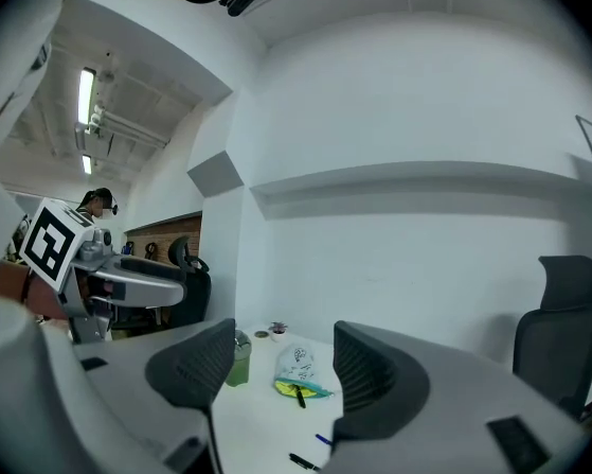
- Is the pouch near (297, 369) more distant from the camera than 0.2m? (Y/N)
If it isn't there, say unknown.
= Y
